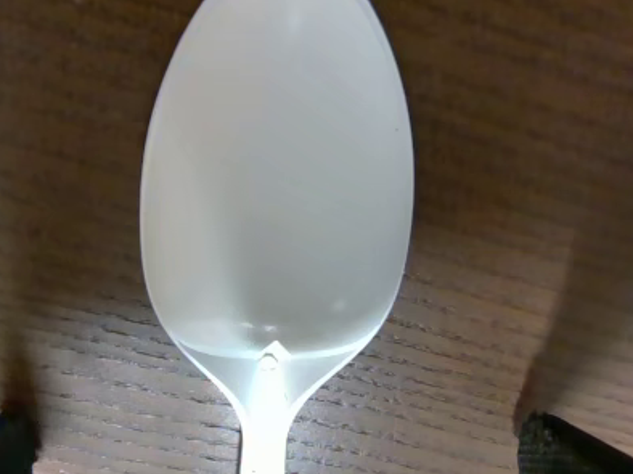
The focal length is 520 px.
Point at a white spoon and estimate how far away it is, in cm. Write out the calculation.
Location: (277, 183)
Edges: (143, 257), (405, 257)
Size in pixels = 405 − 143 = 262 px
True size ≈ 3.8 cm
Distance from the camera = focal length × true size / size in pixels = 520 × 3.8 / 262 = 7.5 cm
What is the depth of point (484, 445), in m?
0.100
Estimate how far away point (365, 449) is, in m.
0.099
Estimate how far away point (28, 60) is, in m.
0.063
